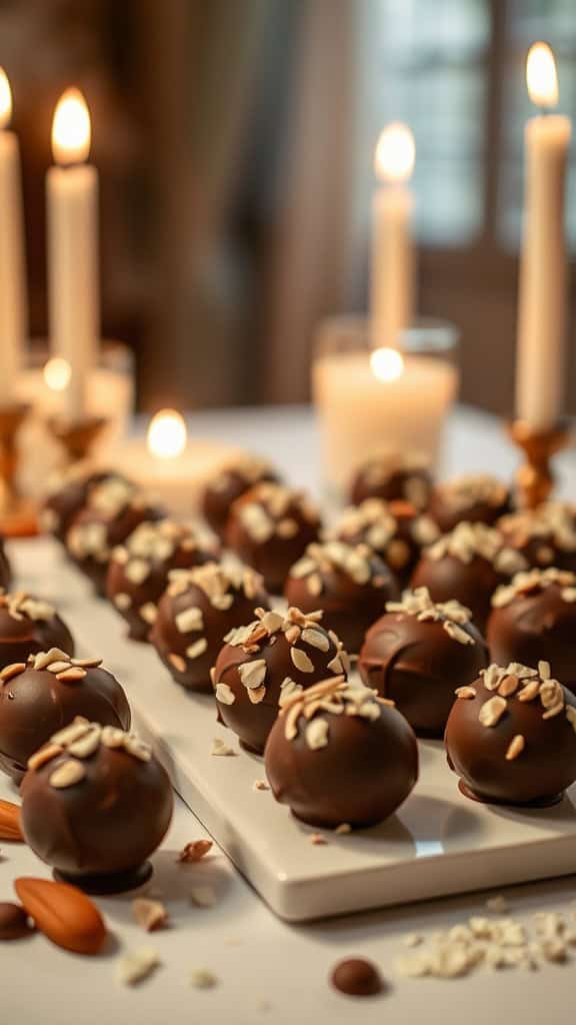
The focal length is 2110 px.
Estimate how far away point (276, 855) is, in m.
0.438
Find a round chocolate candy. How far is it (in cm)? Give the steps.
Location: (95, 807)
Edges: (81, 717), (110, 891)
Size in the image = sqrt((110 - 81)^2 + (891 - 717)^2) = 176 px
Physical size: about 3.6 cm
Depth = focal length * physical size / size in the image = 2110 * 3.6 / 176 = 43.2 cm
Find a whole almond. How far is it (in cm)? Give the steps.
Location: (63, 914)
Edges: (15, 880), (101, 945)
Size in the image = sqrt((101 - 15)^2 + (945 - 880)^2) = 108 px
Physical size: about 2.2 cm
Depth = focal length * physical size / size in the image = 2110 * 2.2 / 108 = 43.0 cm
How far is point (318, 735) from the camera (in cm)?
44.2
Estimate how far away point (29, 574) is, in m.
0.609
